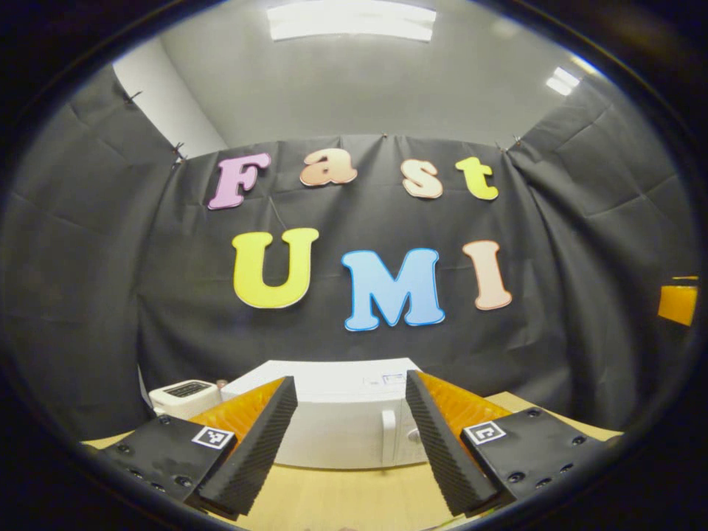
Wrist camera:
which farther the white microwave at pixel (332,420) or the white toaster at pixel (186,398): white toaster
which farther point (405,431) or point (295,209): point (295,209)
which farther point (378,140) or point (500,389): point (378,140)
